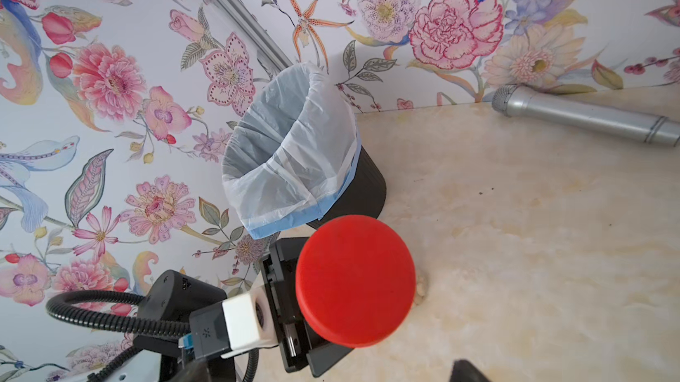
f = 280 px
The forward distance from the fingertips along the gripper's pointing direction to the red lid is 6.3 centimeters.
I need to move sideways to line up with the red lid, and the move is 1.4 centimeters right.
